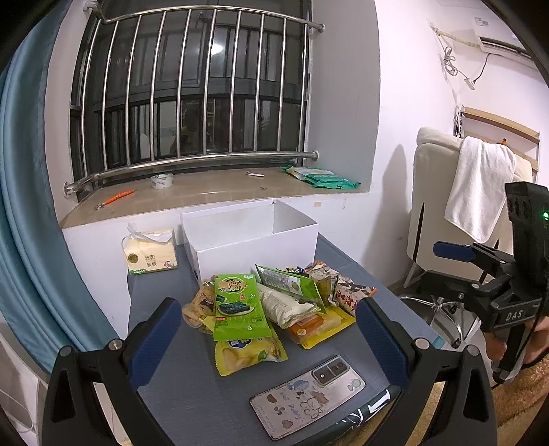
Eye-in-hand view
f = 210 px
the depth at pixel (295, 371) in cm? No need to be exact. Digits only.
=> 28
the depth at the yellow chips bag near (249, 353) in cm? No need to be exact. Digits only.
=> 26
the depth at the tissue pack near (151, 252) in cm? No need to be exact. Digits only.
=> 44
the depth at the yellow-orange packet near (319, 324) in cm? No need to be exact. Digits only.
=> 31
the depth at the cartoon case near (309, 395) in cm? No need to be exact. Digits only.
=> 23
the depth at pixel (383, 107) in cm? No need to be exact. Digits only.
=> 65
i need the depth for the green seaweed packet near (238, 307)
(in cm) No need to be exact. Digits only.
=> 30
